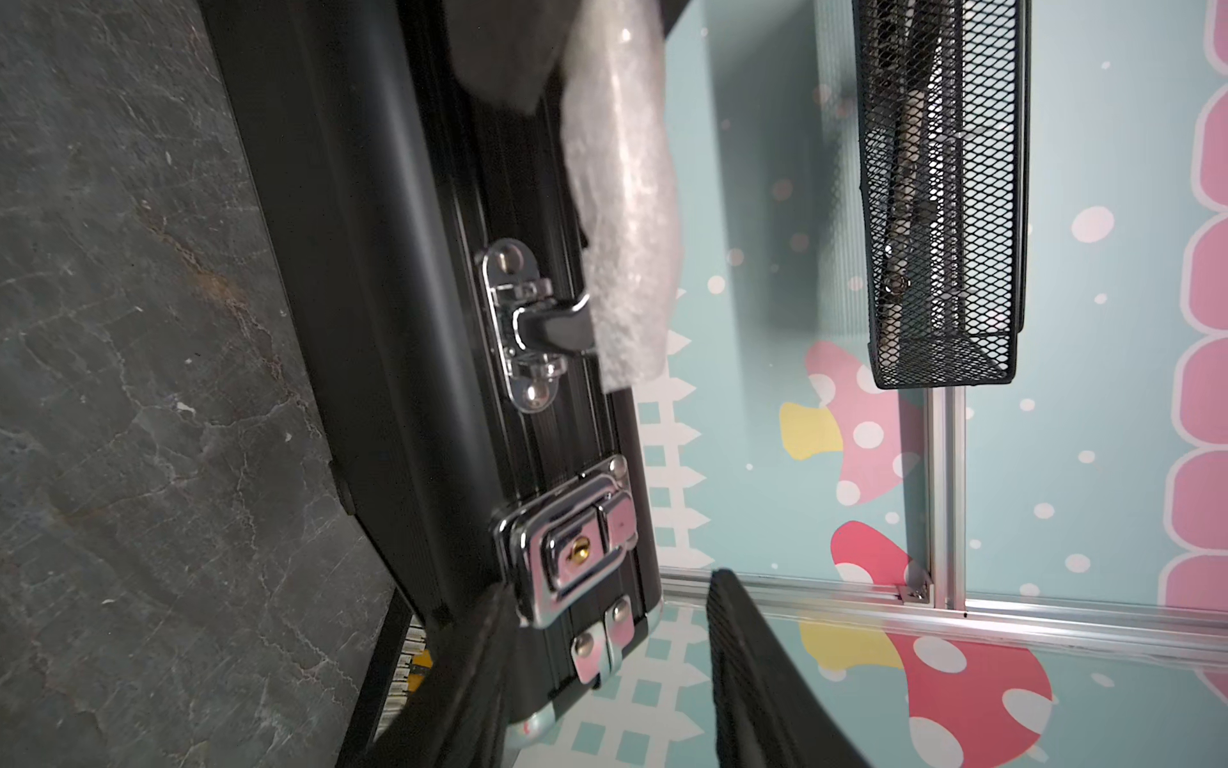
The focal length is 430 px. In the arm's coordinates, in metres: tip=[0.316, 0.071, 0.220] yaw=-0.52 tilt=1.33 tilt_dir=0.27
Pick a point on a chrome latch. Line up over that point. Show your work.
Chrome latch: pixel (565, 539)
Where the gripper would land: (85, 569)
Offset right in the image ~ -0.015 m (measured in the arm's xy plane; from this camera angle, the point appears right of the landing spot)
Offset up in the image ~ 0.016 m
Image right, in the arm's axes = (cos(yaw), sin(yaw)) = (cos(-0.52), sin(-0.52)) = (0.868, -0.497)
Image up, in the arm's axes = (-sin(yaw), cos(yaw)) = (0.497, 0.868)
Move = offset right * image right + offset up * image up = -0.015 * (0.868, -0.497) + 0.016 * (0.497, 0.868) = (-0.005, 0.021) m
New position = tip + move = (0.316, 0.071) + (-0.005, 0.021) = (0.311, 0.092) m
Length of the move = sqrt((-0.005)**2 + 0.021**2) = 0.022 m
Already lined up (within 0.02 m)? 0.022 >= 0.02, so no
